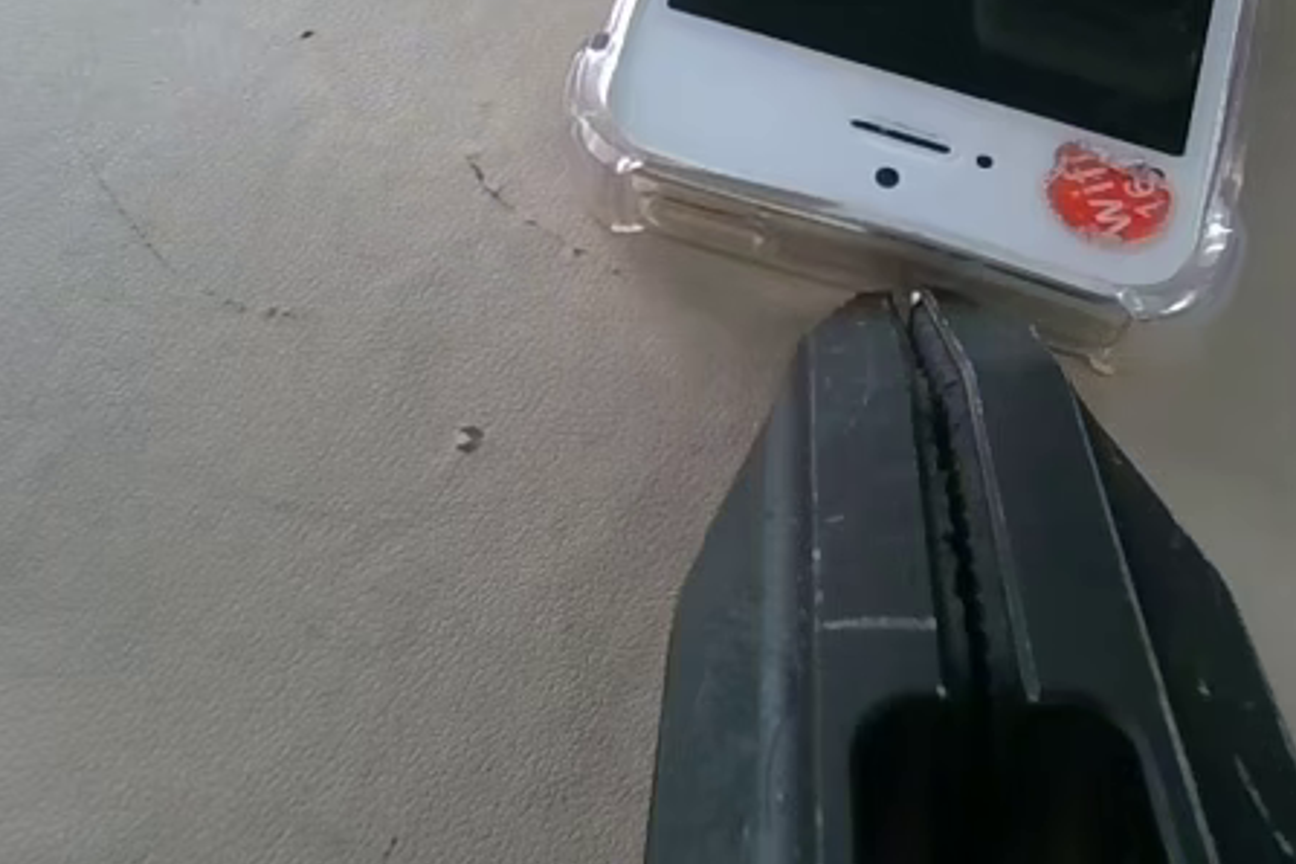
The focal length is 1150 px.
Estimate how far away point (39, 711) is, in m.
0.083
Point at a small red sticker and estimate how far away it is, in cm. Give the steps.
Pixel: (1108, 192)
Edge pixels: (1048, 179), (1166, 221)
Size in pixels = sqrt((1166 - 1048)^2 + (221 - 179)^2) = 125 px
True size: about 1.1 cm
Distance = focal length * true size / size in pixels = 1150 * 1.1 / 125 = 10.1 cm
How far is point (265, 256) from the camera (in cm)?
10.3
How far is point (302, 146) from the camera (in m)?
0.109
